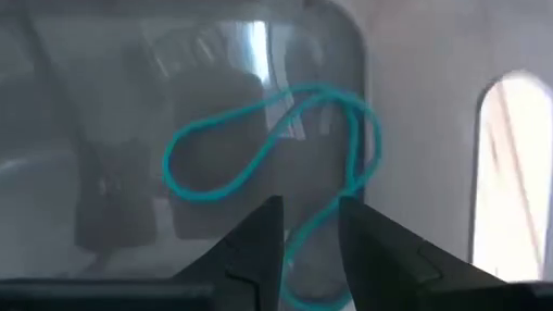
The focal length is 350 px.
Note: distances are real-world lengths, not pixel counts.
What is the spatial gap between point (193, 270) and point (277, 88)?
77 millimetres

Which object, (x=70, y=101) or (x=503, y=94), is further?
(x=503, y=94)

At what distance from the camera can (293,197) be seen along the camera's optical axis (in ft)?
0.428

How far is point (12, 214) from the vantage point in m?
0.117

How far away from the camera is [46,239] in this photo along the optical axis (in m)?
0.120

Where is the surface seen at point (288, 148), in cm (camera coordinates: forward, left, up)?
(12.8, -0.4, 0.3)

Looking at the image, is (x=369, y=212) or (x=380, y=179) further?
(x=380, y=179)

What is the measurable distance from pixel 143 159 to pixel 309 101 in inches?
2.40

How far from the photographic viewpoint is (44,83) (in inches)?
4.46

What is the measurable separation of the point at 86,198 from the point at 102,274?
0.028 metres

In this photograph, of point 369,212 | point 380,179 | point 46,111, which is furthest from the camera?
point 380,179

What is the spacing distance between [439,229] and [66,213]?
13.8 centimetres

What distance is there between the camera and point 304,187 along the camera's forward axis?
13.1 cm

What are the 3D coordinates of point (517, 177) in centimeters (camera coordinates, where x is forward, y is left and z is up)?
(14.4, -9.9, -0.9)

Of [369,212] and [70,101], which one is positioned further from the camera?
[70,101]

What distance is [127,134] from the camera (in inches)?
4.69

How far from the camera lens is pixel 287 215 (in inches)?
5.16

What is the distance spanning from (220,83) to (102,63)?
0.039 metres

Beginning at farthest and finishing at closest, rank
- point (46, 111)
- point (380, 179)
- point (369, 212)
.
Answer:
point (380, 179)
point (46, 111)
point (369, 212)

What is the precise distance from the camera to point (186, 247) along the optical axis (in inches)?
4.99

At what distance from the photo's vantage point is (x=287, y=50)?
12.3 centimetres

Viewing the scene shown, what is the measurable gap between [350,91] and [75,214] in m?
0.105

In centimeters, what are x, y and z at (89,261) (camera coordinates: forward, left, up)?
(12.3, 6.5, -3.7)
